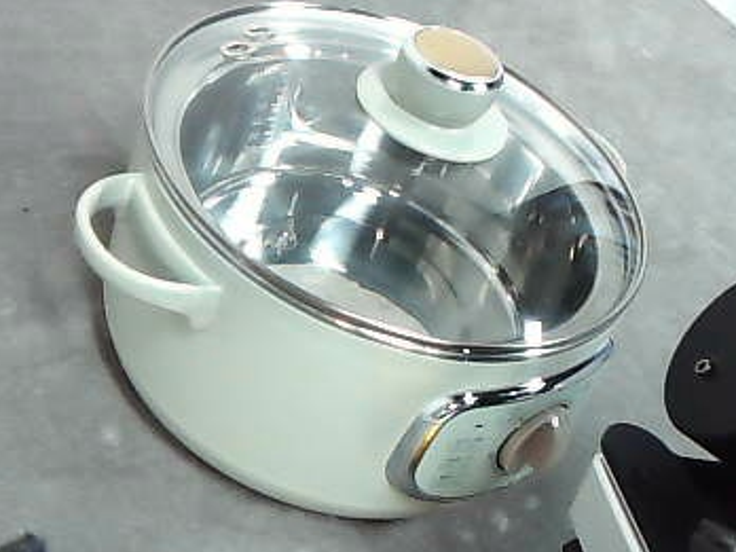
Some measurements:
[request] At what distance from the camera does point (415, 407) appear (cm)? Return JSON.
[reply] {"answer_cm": 37.9}
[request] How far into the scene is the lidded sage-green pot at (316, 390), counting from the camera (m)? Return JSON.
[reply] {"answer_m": 0.379}
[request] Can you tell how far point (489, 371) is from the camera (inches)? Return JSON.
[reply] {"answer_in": 14.8}
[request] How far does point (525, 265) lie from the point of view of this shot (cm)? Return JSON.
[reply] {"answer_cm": 53.0}
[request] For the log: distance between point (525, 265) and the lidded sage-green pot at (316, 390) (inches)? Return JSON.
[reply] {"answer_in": 7.6}
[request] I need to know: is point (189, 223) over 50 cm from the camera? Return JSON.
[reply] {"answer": false}
